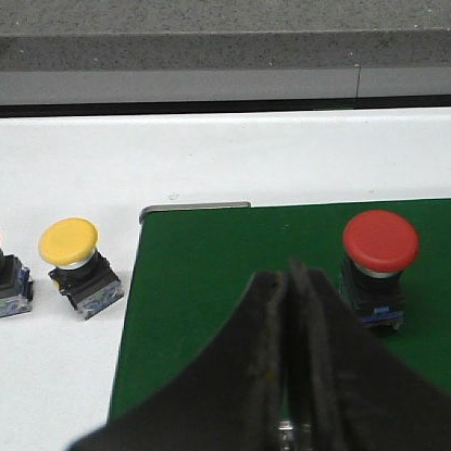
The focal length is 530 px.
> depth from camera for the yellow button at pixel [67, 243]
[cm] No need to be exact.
36
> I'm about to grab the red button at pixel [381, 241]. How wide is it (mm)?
38
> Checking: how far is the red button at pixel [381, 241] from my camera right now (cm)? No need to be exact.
28
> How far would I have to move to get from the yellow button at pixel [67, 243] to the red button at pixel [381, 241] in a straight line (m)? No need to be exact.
0.21
